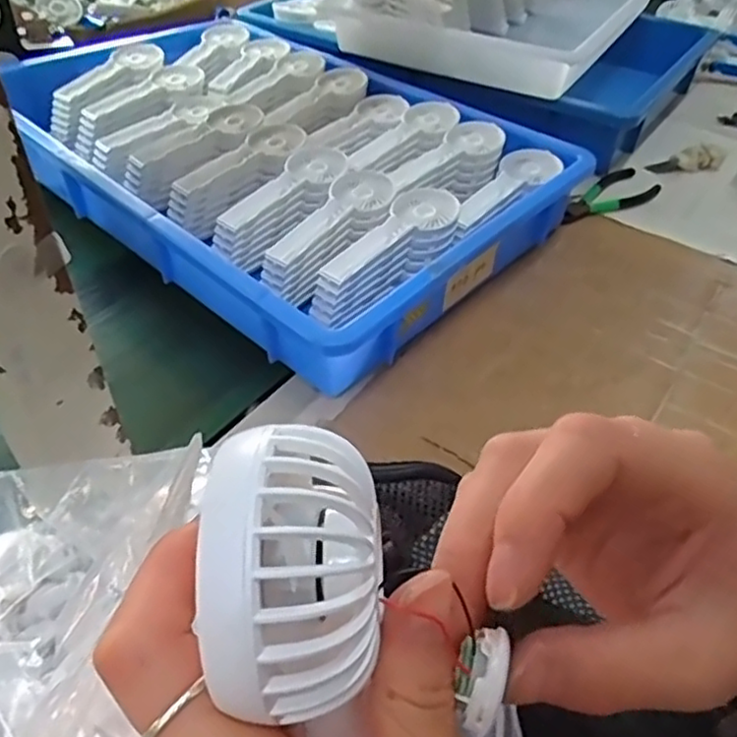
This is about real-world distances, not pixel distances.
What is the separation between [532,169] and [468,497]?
1.767 feet

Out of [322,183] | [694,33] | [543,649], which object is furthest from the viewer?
[694,33]

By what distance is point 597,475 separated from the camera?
14.4cm

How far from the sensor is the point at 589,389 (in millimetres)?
539

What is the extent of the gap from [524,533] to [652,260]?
585 millimetres

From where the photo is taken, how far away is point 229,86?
74.8 centimetres

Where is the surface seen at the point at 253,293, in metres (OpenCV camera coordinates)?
(-0.082, -0.053, 0.478)

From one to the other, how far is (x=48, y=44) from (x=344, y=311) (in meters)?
0.526

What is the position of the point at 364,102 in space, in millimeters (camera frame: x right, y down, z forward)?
(-4, -284, 719)

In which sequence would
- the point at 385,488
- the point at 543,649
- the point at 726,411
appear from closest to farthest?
the point at 543,649, the point at 385,488, the point at 726,411

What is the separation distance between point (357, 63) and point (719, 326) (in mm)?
486

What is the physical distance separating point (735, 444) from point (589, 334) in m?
0.144

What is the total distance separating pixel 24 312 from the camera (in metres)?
0.259

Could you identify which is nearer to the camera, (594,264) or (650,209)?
(594,264)

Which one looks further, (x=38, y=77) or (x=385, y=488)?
(x=38, y=77)

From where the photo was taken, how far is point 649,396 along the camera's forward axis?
538 mm

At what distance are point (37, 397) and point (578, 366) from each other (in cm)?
41.2

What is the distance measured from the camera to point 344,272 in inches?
20.51

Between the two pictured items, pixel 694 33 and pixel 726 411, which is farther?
pixel 694 33

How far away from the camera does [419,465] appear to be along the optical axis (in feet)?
1.187

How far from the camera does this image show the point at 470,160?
25.34 inches

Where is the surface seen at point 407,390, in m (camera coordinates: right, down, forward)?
(0.031, 0.017, 0.525)

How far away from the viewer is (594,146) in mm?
736
